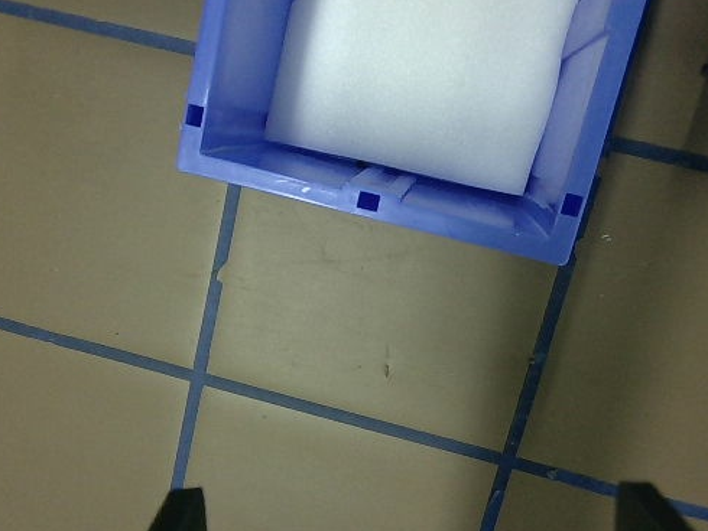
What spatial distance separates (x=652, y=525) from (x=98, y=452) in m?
0.494

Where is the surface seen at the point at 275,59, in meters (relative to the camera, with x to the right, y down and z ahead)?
(-0.049, -0.128, 0.414)

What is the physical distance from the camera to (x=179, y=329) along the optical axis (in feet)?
1.644

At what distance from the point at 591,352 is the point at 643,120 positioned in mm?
158

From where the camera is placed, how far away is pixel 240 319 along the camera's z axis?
1.616 ft

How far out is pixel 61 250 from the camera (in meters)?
0.502

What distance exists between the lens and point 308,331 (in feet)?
1.597

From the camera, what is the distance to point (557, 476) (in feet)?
1.580

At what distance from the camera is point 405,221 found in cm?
32.4

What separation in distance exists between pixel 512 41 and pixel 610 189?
118 millimetres

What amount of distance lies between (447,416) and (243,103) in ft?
0.861

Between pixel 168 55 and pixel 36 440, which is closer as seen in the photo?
pixel 168 55

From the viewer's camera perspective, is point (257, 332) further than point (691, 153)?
Yes

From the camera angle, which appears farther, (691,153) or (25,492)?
(25,492)

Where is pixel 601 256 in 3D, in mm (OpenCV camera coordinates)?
(166, -6, 447)

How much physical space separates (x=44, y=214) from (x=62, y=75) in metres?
0.103

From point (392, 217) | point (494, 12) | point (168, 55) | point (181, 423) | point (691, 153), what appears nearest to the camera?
point (392, 217)

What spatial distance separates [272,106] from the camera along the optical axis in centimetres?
42.8

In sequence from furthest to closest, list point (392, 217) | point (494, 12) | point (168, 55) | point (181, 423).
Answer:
point (181, 423) → point (168, 55) → point (494, 12) → point (392, 217)

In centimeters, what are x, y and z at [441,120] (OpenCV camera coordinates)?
(5.4, -9.1, 41.6)

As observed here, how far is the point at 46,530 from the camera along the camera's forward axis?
1.817 ft

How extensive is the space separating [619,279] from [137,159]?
1.132 feet

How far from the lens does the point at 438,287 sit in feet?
1.532
